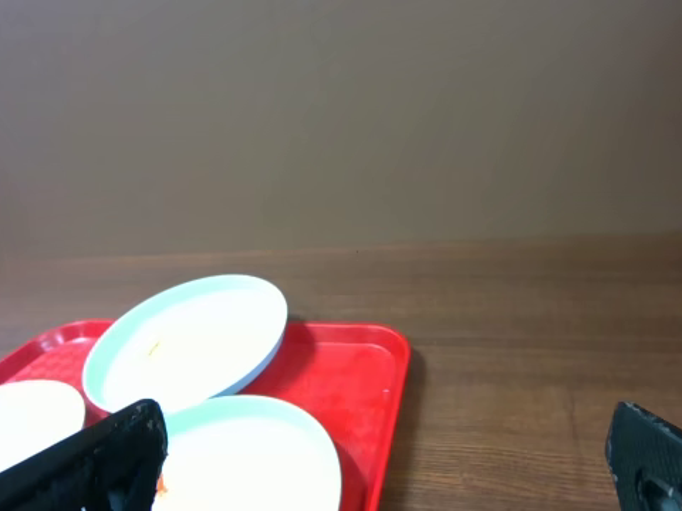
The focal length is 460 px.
closer to gripper tips (the smeared plate at (x=7, y=420), the tray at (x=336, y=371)): The tray.
